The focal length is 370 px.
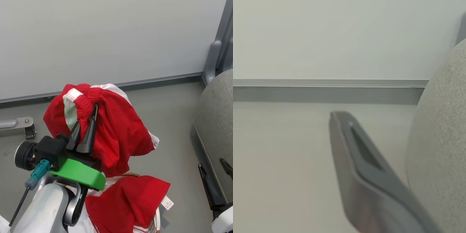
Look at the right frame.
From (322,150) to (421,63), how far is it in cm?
26.3

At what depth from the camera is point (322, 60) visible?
765mm

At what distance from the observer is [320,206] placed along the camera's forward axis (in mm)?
646

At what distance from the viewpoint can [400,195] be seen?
8.4 centimetres

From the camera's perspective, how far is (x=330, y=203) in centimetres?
65.1

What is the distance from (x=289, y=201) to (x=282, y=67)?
0.925 ft

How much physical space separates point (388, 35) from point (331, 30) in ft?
0.351

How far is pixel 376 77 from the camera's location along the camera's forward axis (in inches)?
31.64

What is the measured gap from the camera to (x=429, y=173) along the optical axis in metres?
0.450

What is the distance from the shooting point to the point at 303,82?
2.611 feet

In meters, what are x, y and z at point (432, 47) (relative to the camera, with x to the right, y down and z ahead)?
(0.155, -0.134, 0.765)

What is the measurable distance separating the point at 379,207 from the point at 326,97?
2.576 ft

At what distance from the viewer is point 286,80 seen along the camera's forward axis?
2.589 feet

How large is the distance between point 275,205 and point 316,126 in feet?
0.708

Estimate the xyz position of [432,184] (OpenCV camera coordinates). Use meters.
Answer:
(0.085, 0.072, 0.439)

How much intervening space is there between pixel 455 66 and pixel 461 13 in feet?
1.034

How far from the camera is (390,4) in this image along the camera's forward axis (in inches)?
27.46

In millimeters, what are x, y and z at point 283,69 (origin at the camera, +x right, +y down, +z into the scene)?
(-137, -99, 773)
